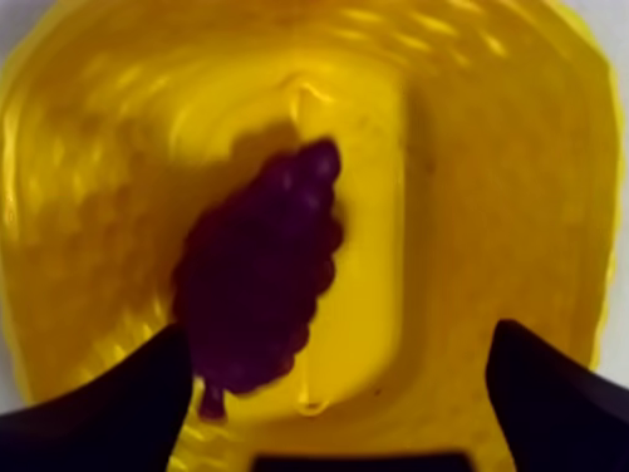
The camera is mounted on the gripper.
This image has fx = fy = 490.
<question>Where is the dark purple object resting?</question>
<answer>It is lying in the yellow basket.</answer>
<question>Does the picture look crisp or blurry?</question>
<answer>Somewhat blurry</answer>
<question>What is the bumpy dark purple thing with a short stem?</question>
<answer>A toy bunch of grapes</answer>
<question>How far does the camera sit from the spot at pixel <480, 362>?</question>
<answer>206 mm.</answer>
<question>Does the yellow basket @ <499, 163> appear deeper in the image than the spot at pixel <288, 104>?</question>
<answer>Nope.</answer>
